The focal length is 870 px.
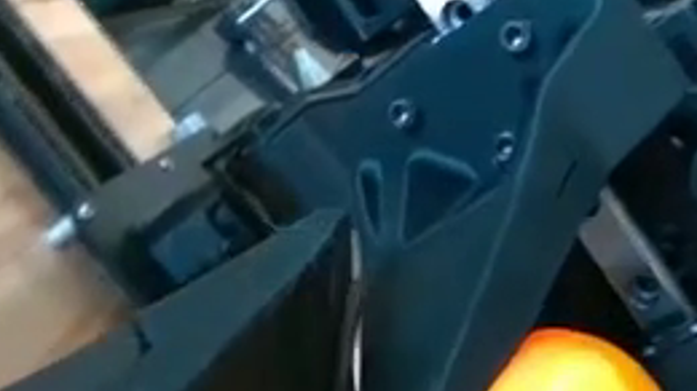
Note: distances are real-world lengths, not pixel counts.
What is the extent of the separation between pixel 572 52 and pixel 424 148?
0.102 feet

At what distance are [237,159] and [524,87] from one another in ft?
1.350

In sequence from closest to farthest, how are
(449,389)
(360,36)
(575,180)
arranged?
(449,389) < (575,180) < (360,36)

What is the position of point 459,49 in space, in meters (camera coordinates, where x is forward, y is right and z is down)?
(0.142, 0.019, -0.024)

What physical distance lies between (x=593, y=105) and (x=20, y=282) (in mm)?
433

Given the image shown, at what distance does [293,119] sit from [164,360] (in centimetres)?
44.6

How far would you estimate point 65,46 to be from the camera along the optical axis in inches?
26.07

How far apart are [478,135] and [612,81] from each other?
2.4 centimetres

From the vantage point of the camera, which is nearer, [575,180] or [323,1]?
[575,180]

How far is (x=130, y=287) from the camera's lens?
54.8 cm

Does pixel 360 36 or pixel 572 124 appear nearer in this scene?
pixel 572 124

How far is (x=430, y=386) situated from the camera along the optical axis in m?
0.094

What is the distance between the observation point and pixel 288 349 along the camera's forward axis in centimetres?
8.6

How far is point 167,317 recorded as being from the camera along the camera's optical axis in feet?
0.260

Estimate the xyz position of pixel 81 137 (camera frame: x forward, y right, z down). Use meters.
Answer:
(0.607, -0.173, -0.040)

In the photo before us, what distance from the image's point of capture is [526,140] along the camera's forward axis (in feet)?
0.402

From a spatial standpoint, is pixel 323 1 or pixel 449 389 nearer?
pixel 449 389

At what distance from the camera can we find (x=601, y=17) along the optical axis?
0.129 metres

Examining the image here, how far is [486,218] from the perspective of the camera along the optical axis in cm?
11.4

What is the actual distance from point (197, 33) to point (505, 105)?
256.7cm

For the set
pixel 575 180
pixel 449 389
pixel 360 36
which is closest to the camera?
pixel 449 389

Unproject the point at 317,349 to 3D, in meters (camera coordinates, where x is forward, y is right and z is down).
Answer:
(0.095, -0.003, 0.016)

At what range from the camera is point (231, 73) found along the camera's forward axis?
8.656ft
